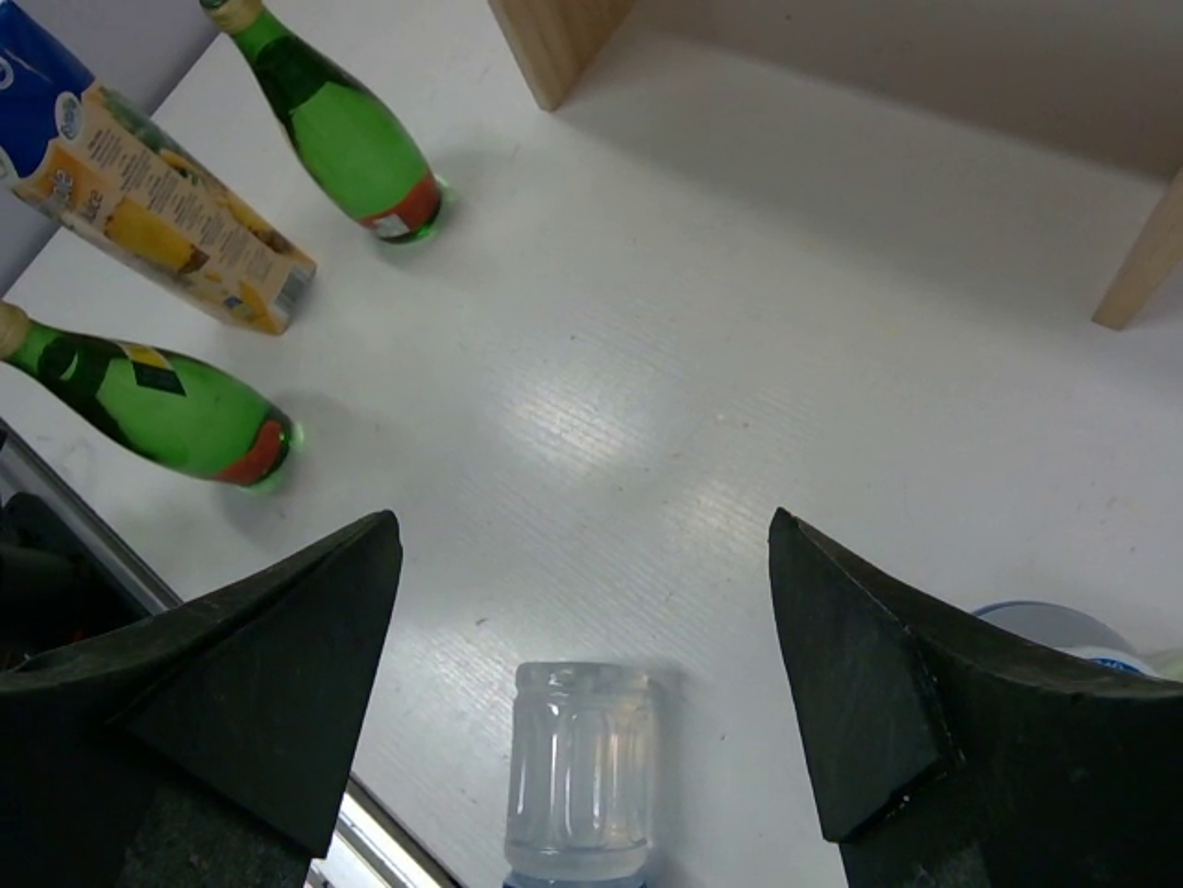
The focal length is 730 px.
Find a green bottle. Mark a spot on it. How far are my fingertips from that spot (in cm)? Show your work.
Where the fingertips would meet: at (580, 531), depth ~ 14.9 cm
Green bottle: at (346, 137), depth ~ 43.5 cm
Forward = object depth - fingertip depth = 43.5 - 14.9 = 28.6 cm
Right of the fingertips ~ -15.1 cm
Down from the fingertips ~ -20.0 cm
Distance = sqrt(forward**2 + right**2 + down**2) = sqrt(28.6**2 + (-15.1)**2 + (-20.0)**2) = 38.0 cm
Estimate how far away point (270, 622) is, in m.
0.094
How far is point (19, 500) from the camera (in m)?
0.528
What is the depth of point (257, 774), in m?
0.091
